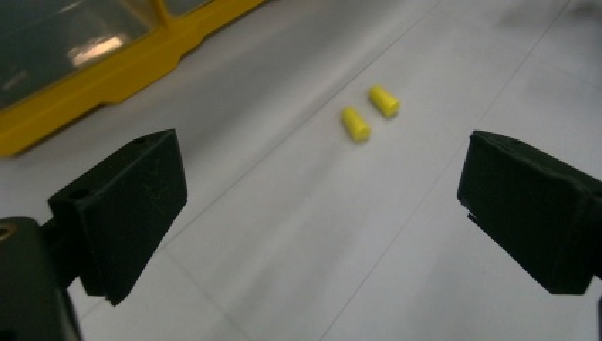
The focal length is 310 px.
Operator: nearer the camera? the surface at (222,276) or the surface at (269,148)
Answer in a sentence.
Robot: The surface at (222,276) is nearer the lens.
Operator: nearer the camera? the surface at (482,183) or the surface at (413,81)
Answer in a sentence.
Robot: The surface at (482,183) is nearer the lens.
Operator: nearer the camera? the surface at (83,161) or the surface at (269,289)
Answer in a sentence.
Robot: The surface at (269,289) is nearer the lens.
Operator: What's the depth to the surface at (288,222)? Answer in a sentence.
Robot: The depth is 177 mm.
Operator: Tell me the distance between the surface at (288,222) and the surface at (482,183). Tell me briefly.
Robot: 112 mm
